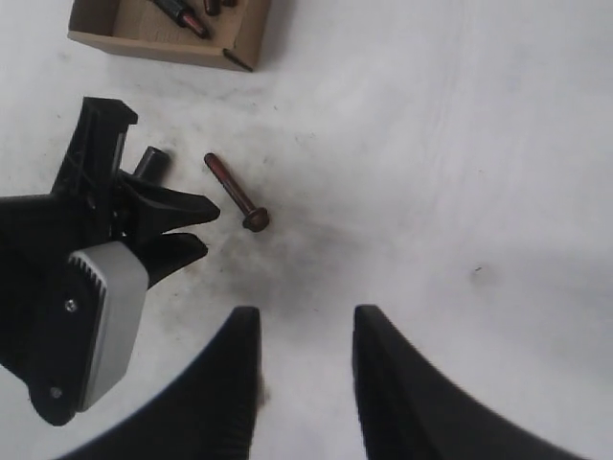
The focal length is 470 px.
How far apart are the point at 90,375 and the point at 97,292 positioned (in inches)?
1.21

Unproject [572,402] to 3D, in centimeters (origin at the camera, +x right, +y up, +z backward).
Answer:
(14.8, -10.8, -26.5)

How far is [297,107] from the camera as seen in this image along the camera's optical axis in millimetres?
341

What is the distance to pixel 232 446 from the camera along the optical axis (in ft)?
0.257

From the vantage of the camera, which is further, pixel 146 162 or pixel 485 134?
pixel 146 162

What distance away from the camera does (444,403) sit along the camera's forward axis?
0.074 meters

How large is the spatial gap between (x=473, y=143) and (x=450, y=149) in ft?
0.046

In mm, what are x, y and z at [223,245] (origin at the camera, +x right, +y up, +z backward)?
(-63, -28, -353)

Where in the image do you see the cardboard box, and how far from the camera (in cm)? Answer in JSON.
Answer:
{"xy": [239, 43], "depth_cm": 32.4}

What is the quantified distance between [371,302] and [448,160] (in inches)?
4.13

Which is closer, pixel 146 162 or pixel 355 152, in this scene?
pixel 355 152

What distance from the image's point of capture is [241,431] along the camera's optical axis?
91mm

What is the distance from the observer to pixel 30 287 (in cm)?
19.7

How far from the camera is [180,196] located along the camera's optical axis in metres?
0.296

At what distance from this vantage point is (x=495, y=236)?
286 mm

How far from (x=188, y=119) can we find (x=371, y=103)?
148 millimetres

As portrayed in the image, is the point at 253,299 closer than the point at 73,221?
No

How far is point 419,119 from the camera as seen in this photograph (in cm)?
30.9
